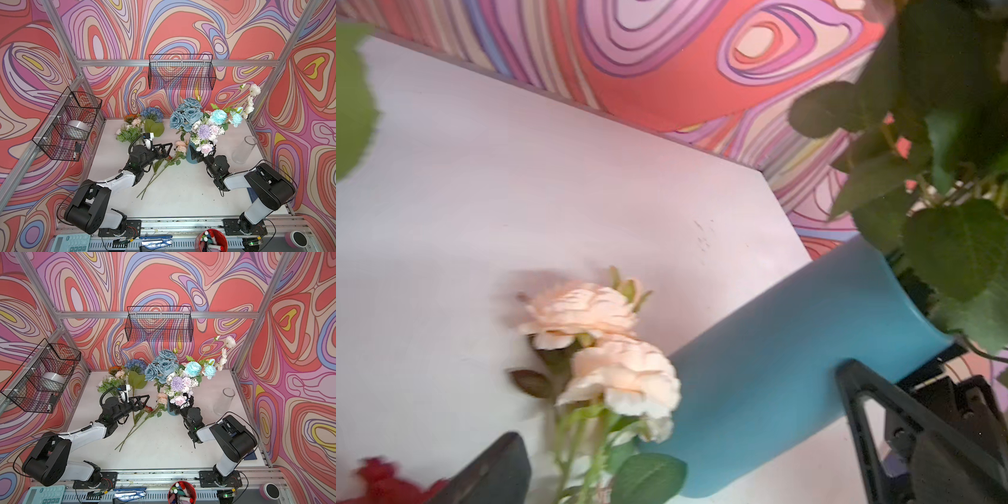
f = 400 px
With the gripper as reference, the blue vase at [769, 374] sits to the right.
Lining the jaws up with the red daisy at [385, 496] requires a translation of thirteen centimetres left and seven centimetres down.
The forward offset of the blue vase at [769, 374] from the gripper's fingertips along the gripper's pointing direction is twelve centimetres.
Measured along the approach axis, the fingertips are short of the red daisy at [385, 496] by three centimetres.
